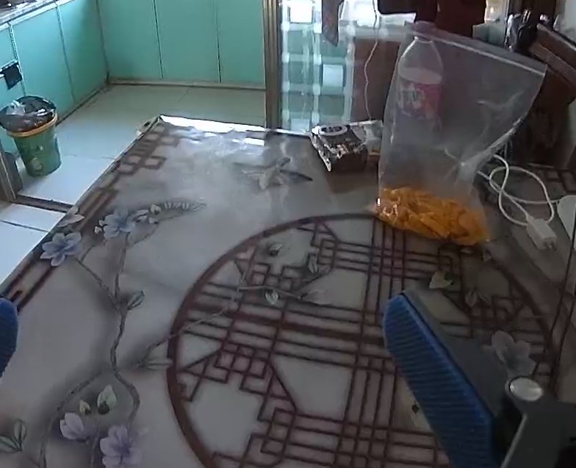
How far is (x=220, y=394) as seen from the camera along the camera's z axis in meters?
0.419

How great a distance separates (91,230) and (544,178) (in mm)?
756

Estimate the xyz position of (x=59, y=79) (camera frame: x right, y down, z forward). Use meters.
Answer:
(-1.355, -0.908, 2.336)

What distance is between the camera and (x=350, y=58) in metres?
1.220

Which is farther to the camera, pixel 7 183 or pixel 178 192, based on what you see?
pixel 7 183

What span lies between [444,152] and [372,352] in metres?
0.282

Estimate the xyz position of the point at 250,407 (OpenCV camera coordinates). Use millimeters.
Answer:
(-30, 167, 412)

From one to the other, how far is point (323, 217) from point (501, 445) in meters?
0.561

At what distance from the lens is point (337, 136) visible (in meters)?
0.748

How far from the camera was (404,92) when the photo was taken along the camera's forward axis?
58.3 centimetres

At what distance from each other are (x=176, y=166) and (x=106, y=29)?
2.511 m

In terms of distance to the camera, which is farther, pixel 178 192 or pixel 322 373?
pixel 178 192

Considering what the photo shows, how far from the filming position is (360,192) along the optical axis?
681 mm

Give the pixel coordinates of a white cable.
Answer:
[522,207]

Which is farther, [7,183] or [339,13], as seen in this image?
[7,183]

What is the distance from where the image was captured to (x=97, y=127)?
2403 mm

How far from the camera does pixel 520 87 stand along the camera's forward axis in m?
0.486

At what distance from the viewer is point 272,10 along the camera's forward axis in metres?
1.140
